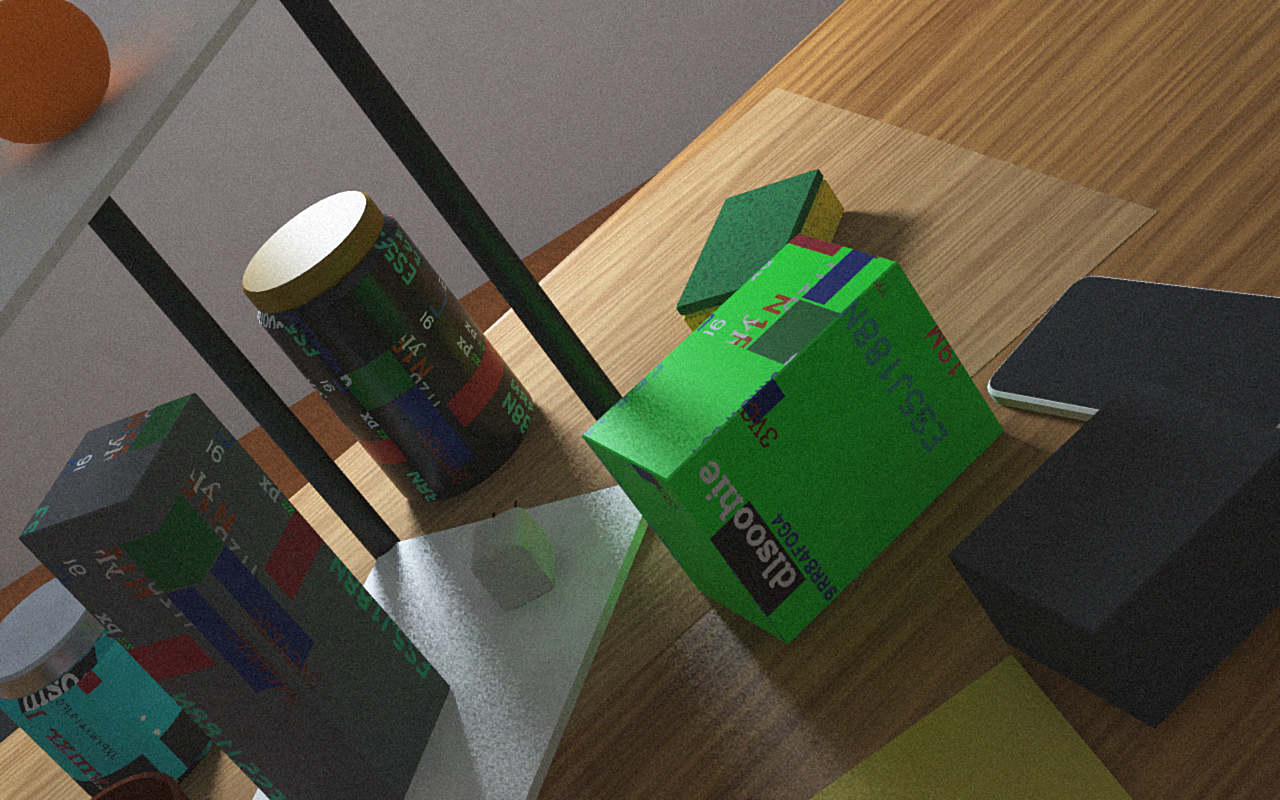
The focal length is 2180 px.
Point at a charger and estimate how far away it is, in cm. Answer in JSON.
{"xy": [513, 558], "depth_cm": 100.6}
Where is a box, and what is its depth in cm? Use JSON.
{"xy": [238, 607], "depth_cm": 90.1}
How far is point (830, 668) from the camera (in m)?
0.871
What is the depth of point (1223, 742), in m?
0.727
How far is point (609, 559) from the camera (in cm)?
101.0
